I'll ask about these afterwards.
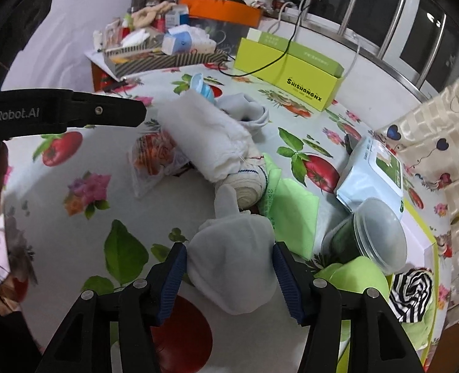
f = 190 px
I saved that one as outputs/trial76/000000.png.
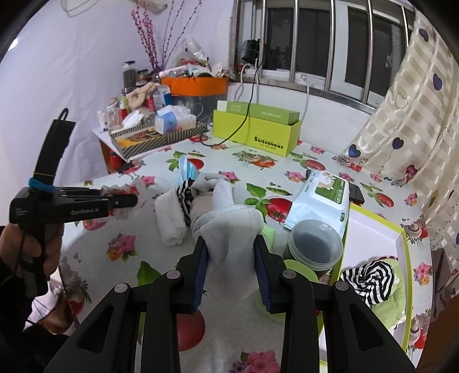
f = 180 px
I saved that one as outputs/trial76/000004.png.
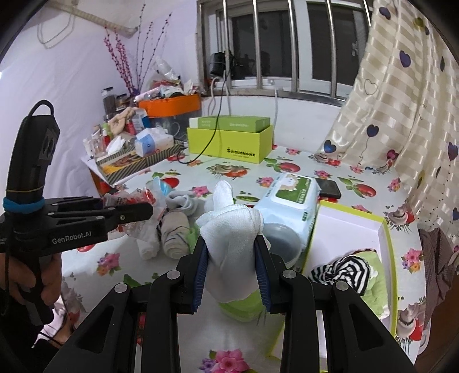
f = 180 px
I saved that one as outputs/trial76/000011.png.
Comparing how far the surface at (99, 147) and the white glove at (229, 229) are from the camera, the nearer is the white glove at (229, 229).
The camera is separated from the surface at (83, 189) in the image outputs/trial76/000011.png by 89.5 centimeters.
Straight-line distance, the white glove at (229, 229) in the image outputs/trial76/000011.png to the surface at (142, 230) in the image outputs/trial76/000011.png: 12.9 centimeters.
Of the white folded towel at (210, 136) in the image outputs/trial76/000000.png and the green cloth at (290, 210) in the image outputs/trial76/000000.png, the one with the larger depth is the green cloth.
